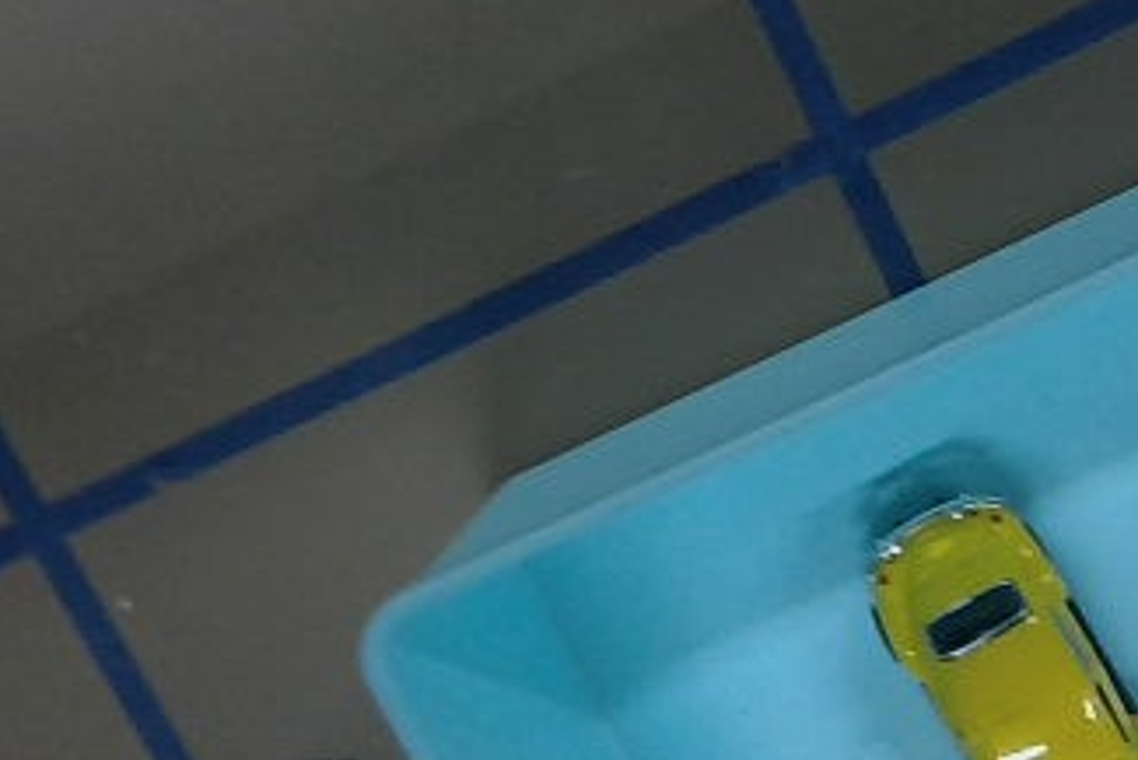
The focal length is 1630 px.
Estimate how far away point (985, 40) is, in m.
0.42
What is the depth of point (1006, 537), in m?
0.41
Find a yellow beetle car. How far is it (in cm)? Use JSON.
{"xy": [978, 614], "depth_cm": 40.5}
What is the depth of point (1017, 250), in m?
0.42
